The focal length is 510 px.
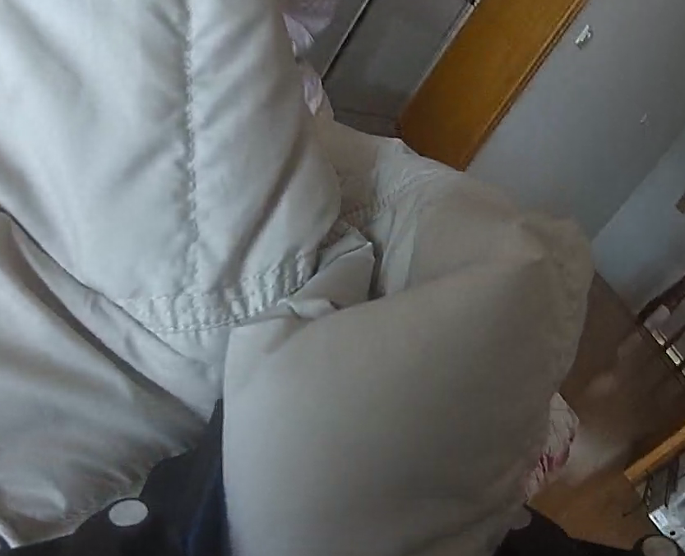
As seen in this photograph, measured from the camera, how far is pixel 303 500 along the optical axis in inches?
2.73

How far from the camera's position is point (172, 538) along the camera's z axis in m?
0.071

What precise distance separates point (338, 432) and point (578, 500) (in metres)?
1.958

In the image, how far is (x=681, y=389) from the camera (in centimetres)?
286.7

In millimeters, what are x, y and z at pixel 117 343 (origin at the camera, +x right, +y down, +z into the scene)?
(-57, 16, 120)

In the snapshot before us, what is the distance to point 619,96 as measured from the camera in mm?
1985

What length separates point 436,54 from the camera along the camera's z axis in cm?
151.8

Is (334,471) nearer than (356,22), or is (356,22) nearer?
(334,471)

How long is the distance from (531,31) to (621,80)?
861 millimetres

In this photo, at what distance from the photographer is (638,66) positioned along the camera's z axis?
188.0cm

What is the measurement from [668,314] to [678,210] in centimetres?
86.4

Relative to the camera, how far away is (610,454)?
1914 millimetres

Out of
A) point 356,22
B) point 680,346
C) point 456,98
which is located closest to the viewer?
point 356,22

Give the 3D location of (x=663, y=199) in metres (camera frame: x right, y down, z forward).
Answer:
(2.499, -0.631, 3.360)

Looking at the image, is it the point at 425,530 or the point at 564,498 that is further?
the point at 564,498

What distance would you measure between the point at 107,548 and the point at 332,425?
4.2 cm

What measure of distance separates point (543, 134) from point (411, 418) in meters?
1.928

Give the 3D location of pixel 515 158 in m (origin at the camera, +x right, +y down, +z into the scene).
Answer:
(0.630, -0.438, 1.746)

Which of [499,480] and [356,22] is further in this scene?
[356,22]

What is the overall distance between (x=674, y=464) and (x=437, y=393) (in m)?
2.207

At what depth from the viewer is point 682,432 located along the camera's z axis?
162.8 cm

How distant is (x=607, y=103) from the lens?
1959 millimetres

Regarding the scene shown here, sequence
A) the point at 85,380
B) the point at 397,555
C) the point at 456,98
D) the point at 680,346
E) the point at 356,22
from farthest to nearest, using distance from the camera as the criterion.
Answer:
the point at 680,346 → the point at 456,98 → the point at 356,22 → the point at 85,380 → the point at 397,555
